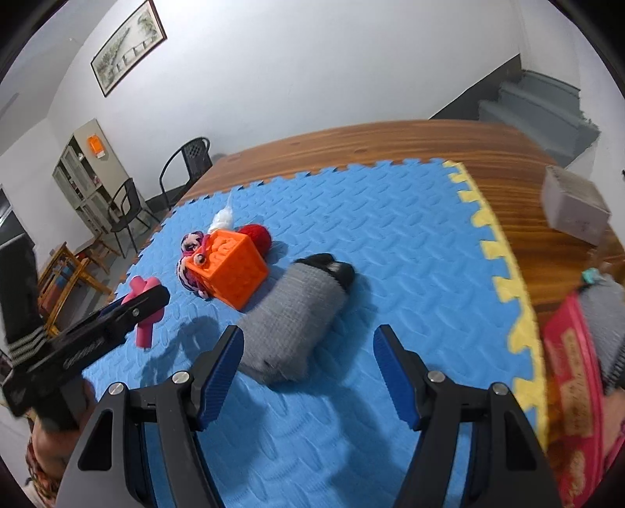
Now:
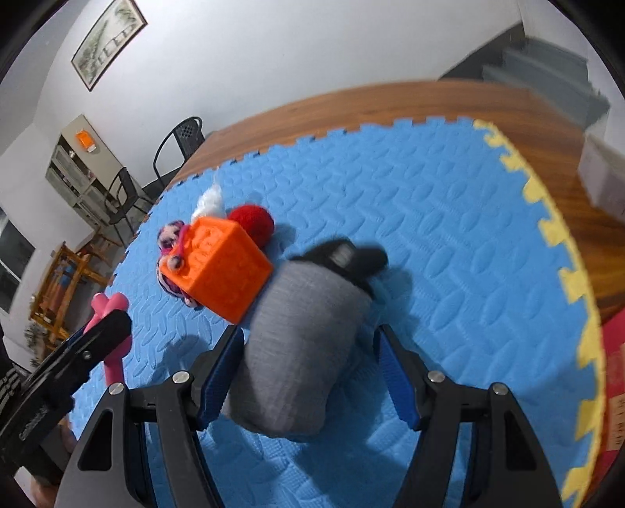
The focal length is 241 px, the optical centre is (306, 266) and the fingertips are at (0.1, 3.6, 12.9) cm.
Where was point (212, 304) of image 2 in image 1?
[224, 291]
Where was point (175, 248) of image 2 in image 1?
[198, 250]
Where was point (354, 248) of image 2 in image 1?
[334, 259]
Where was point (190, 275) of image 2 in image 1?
[211, 268]
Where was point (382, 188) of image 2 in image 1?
[356, 217]
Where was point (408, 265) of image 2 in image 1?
[367, 273]
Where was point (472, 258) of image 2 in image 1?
[416, 268]
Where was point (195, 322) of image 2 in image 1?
[205, 309]
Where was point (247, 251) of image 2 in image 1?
[252, 257]
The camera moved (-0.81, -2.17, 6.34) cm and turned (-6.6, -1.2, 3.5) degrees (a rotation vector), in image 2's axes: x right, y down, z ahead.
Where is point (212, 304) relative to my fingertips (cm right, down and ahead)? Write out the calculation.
Match in image 1: (224, 291)
Lens distortion: small
Without the rotation = (224, 291) rotated by (6.6, 1.2, -3.5) degrees = (231, 268)
Parallax in y = 268 - 304 = -36 px
Pixels from centre = 268 - 266 = 2 px
Depth = (focal length * move down - pixels from centre * move ahead) / parallax = (241 * (-2.17) - 2 * 6.34) / (-36) = (-522.97 - 12.68) / (-36) = -535.65 / (-36) = 14.9 cm
Right of the camera ≈ -6.2 cm
Down from the camera ≈ 2.5 cm
From the fingertips = (right, down, depth) - fingertips = (-6.2, 2.5, 14.9) - (0.1, 3.6, 12.9) = (-6.3, -1.1, 2.0) cm
Between the fingers? no
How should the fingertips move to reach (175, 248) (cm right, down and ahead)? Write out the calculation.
Match in image 1: (198, 250)
Lens distortion: too large to triangulate
Depth ≈ 14.9 cm
Right of the camera ≈ -9.1 cm
Down from the camera ≈ -1.3 cm
From the fingertips = (right, down, depth) - fingertips = (-9.1, -1.3, 14.9) - (0.1, 3.6, 12.9) = (-9.2, -4.9, 2.0) cm
Between the fingers? no
